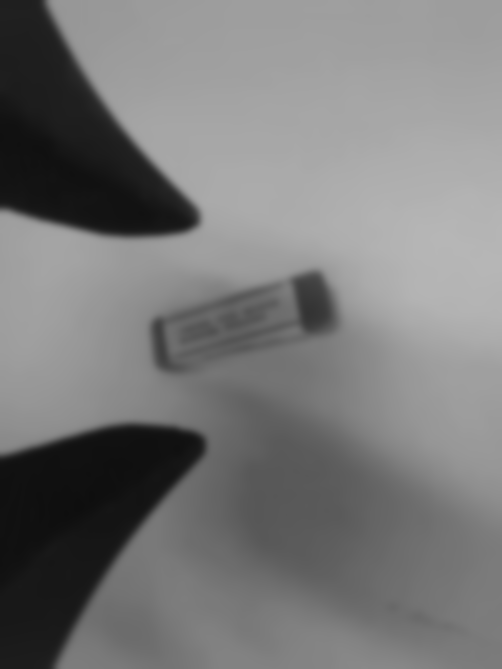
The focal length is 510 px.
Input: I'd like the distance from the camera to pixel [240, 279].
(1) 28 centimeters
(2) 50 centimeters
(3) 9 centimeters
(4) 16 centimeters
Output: 4
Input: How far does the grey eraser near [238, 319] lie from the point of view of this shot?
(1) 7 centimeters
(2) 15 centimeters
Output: 2
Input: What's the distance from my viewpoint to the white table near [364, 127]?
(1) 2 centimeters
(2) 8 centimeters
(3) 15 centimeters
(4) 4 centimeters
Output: 3
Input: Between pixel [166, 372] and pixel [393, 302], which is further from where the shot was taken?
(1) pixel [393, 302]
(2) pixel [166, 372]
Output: 2
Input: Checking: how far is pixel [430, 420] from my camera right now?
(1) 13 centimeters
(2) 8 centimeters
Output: 1
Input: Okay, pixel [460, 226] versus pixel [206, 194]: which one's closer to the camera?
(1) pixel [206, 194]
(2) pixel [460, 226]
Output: 2
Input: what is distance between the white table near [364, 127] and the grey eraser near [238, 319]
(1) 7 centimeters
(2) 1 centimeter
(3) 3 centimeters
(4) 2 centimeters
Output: 1
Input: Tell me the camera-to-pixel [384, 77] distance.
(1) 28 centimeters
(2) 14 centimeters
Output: 2
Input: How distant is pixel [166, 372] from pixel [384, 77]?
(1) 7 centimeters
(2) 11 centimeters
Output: 2
